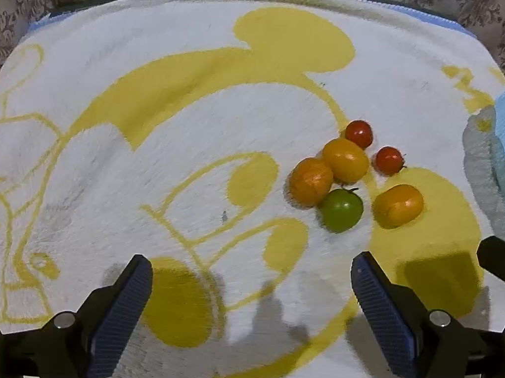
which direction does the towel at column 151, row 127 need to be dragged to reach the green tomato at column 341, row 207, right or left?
Right
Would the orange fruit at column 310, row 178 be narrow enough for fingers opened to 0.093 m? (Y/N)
Y
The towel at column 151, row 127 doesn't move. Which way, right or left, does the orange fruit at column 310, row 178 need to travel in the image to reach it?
Left
